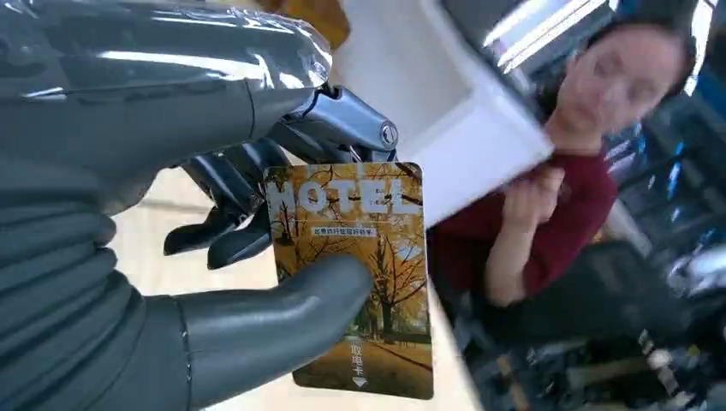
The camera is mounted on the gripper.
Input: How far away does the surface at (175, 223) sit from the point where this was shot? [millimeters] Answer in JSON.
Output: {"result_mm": 301}
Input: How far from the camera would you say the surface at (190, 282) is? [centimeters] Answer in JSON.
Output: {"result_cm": 28.2}
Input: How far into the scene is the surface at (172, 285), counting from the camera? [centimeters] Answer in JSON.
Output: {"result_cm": 27.1}
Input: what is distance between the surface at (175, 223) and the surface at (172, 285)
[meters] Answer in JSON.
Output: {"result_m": 0.056}
